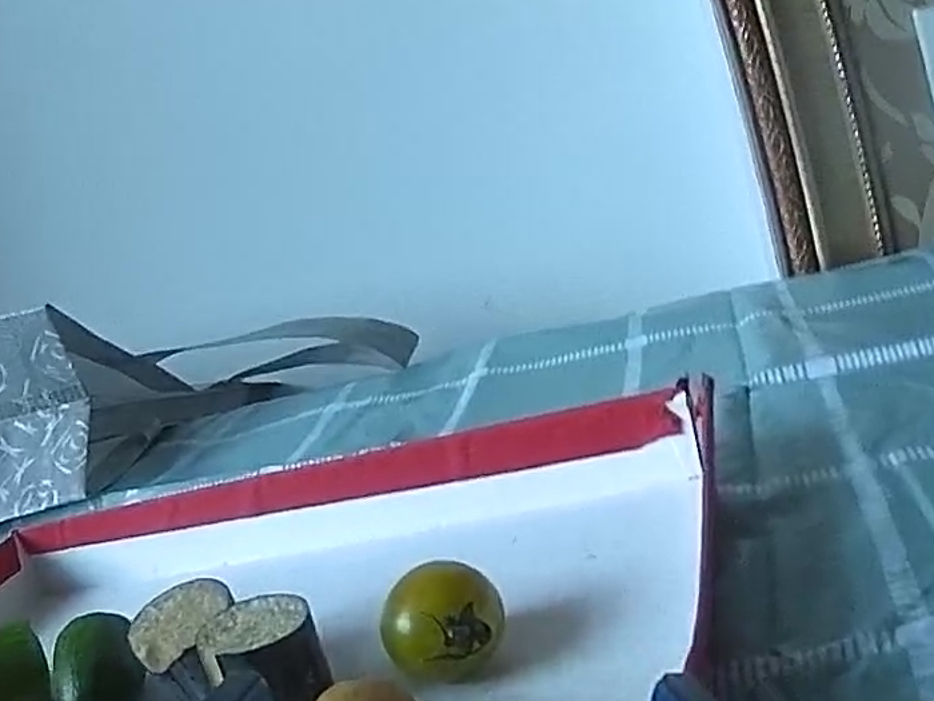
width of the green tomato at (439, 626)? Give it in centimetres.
~3.4 centimetres

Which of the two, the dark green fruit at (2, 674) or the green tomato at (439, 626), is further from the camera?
the dark green fruit

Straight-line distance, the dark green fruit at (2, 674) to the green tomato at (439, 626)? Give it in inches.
~6.4 inches

